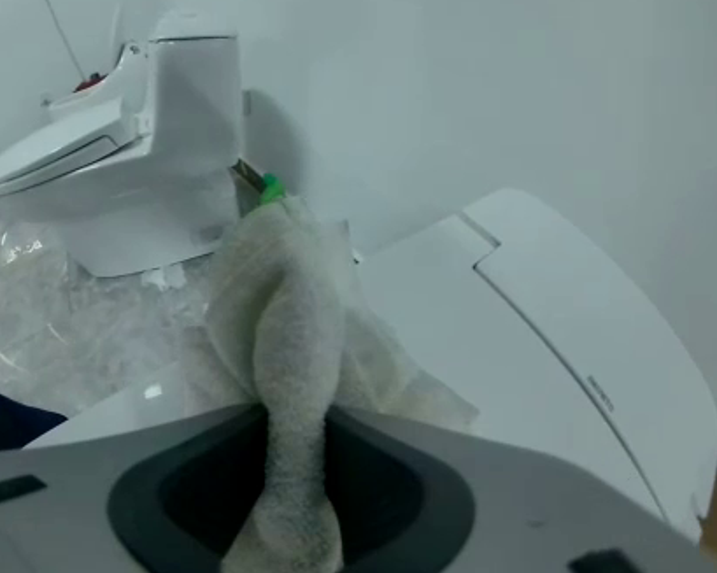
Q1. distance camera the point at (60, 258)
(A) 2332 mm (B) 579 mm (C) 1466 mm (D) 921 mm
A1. B

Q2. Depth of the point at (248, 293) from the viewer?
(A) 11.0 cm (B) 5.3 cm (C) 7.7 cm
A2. A

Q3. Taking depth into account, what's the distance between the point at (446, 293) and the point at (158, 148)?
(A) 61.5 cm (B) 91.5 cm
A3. A

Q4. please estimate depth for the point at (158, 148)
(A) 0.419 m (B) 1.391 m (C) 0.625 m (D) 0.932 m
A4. A

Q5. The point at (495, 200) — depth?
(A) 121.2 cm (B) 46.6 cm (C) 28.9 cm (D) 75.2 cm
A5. C

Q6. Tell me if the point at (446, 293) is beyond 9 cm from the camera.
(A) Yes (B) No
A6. A

